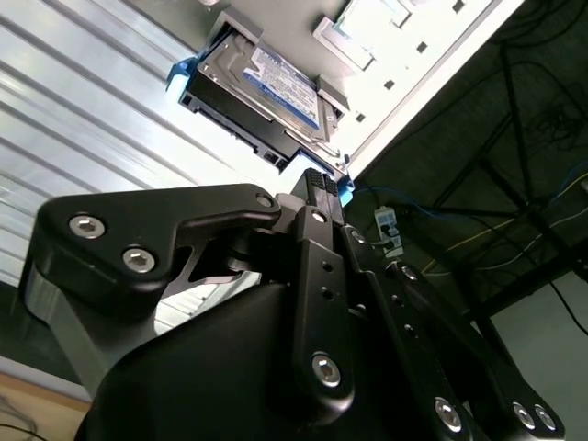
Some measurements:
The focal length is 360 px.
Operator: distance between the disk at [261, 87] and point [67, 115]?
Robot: Close to 9.7 inches.
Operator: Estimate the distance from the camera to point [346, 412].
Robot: Approximately 2.6 inches.
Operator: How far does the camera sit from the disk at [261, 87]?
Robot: The depth is 8.6 inches.
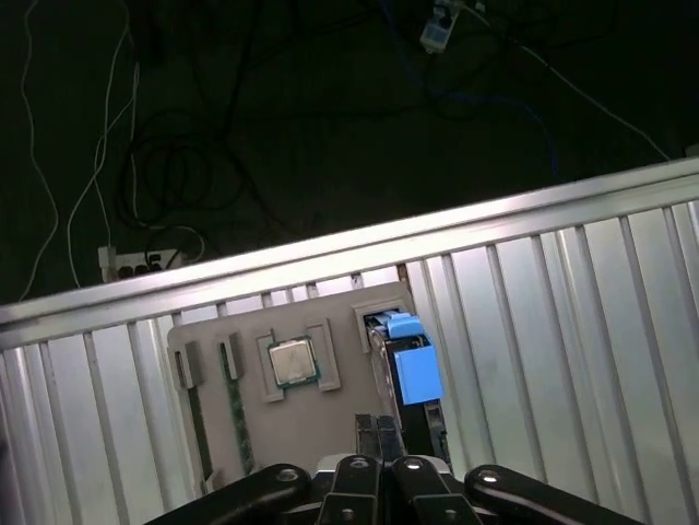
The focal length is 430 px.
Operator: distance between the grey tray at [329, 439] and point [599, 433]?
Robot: Close to 9.1 inches.
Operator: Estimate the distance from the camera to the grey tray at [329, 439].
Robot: Approximately 14.1 inches.
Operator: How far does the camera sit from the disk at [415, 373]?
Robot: The depth is 8.3 inches.
